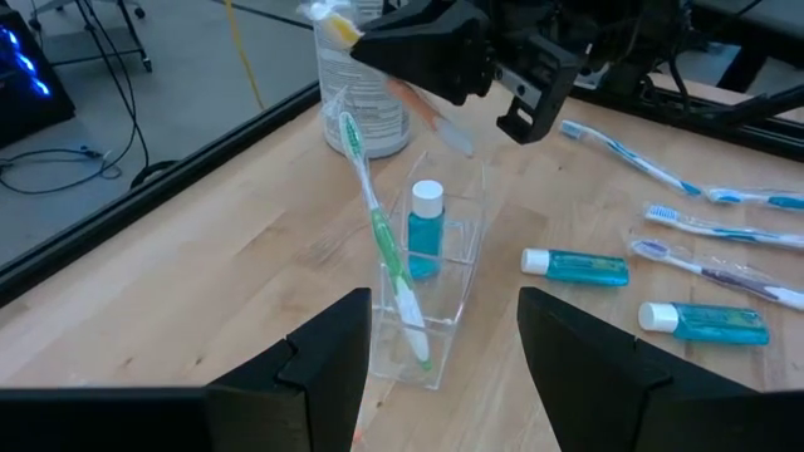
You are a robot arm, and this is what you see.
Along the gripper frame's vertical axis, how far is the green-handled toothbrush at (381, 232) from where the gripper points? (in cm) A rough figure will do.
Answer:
down 4 centimetres
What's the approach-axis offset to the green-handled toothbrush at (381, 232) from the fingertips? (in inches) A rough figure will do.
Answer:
6 inches
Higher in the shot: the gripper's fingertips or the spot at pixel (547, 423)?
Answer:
the gripper's fingertips
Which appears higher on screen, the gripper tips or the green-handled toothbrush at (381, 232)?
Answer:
the green-handled toothbrush at (381, 232)
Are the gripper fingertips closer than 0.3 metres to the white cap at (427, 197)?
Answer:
yes
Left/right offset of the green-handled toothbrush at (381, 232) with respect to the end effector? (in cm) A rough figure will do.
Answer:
left 3 centimetres
